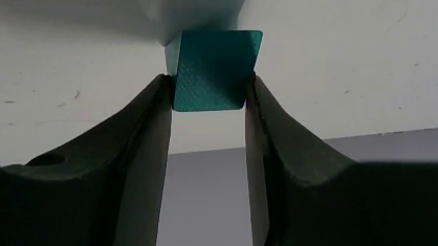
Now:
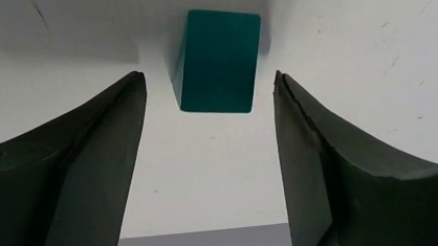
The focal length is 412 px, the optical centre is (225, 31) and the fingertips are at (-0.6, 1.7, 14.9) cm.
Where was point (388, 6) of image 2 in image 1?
out of view
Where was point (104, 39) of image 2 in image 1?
[85, 4]
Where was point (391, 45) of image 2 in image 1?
[400, 4]
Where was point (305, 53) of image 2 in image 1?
[307, 13]
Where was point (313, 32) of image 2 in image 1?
out of view
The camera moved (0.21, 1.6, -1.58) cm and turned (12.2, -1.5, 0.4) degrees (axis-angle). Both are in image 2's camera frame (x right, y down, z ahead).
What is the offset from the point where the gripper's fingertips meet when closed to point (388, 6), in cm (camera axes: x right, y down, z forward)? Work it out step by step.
In image 1: out of view, so can't triangulate
Estimated depth ≈ 14.4 cm
Right of the camera = (x - centre x) × depth / focal length = (388 - 225) × 14.4 / 412 = 5.7 cm
Down from the camera = (y - centre y) × depth / focal length = (6 - 31) × 14.4 / 412 = -0.9 cm
Offset = (right, down, depth) - fingertips = (5.7, -0.9, 14.4) - (-0.6, 1.7, 14.9) = (6.3, -2.6, -0.5) cm
Would closing now pinch that exact spot? no
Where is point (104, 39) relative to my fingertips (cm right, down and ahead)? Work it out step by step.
In image 1: (85, 4)
Lens distortion: small
With the camera's turn undone = (85, 4) rotated by (-12.2, 1.5, -0.4) degrees = (96, 93)
Parallax in y = 93 - 39 = 54 px
Pixels from centre = 93 - 31 = 62 px
Depth = (focal length × move down - pixels from centre × move ahead) / parallax = (412 × 1.6 - 62 × (-1.58)) / 54 = (659.2 - (-97.96)) / 54 = 757.16 / 54 = 14.0 cm
Right of the camera = (x - centre x) × depth / focal length = (104 - 225) × 14.0 / 412 = -4.1 cm
Down from the camera = (y - centre y) × depth / focal length = (39 - 31) × 14.0 / 412 = 0.3 cm
Offset = (right, down, depth) - fingertips = (-4.1, 0.3, 14.0) - (-0.6, 1.7, 14.9) = (-3.5, -1.4, -0.9) cm
Would closing now pinch that exact spot? maybe
